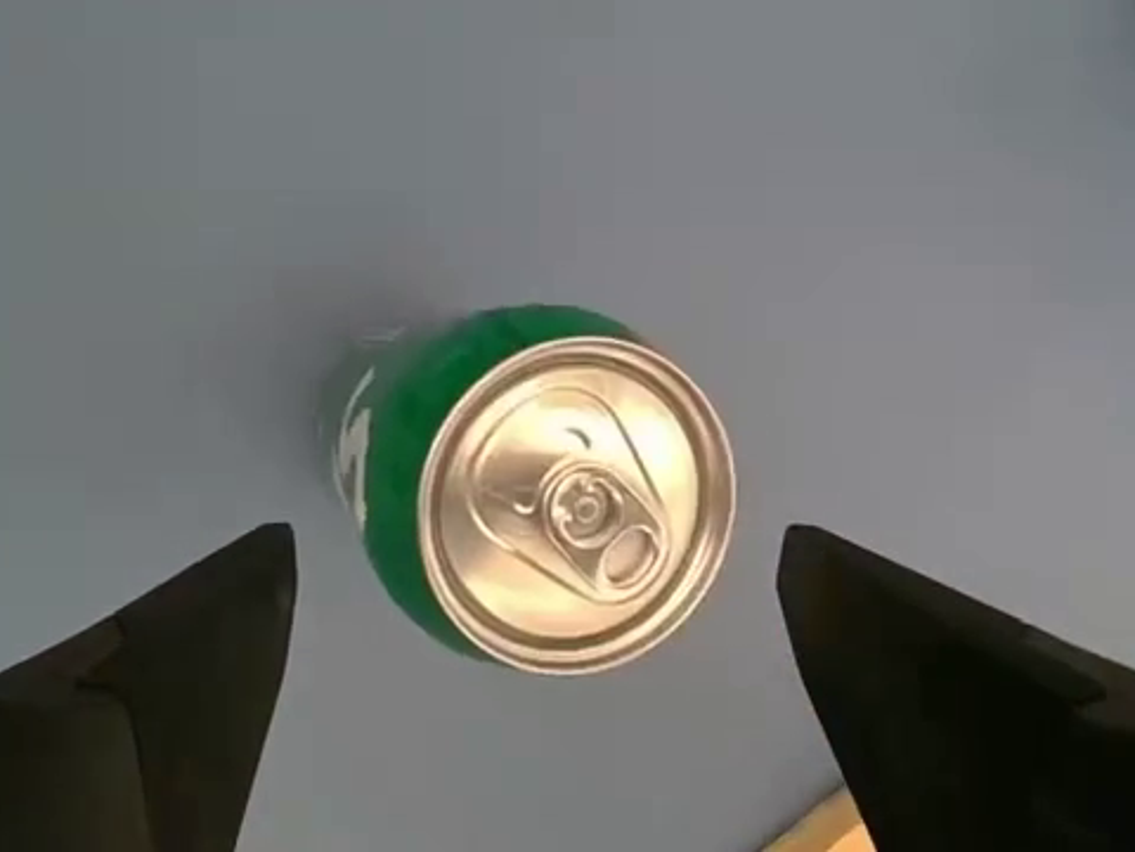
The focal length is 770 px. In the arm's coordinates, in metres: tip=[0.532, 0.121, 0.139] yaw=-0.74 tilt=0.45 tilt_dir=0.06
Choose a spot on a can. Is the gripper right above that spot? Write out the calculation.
Can: at (540, 483)
Where the gripper would land: (543, 560)
Gap right in the image ≈ -0.002 m
Gap up in the image ≈ 0.011 m
Image right, in the arm's axes = (cos(yaw), sin(yaw)) = (cos(-0.74), sin(-0.74)) = (0.738, -0.674)
Image up, in the arm's axes = (-sin(yaw), cos(yaw)) = (0.674, 0.738)
Move = gap right * image right + gap up * image up = -0.002 * (0.738, -0.674) + 0.011 * (0.674, 0.738) = (0.006, 0.009) m
Goal = tip + move = (0.532, 0.121) + (0.006, 0.009) = (0.538, 0.130) m
Distance to move = sqrt(0.006^2 + 0.009^2) = 0.011 m
Lined up (within 0.02 m)? 0.011 < 0.02, so yes
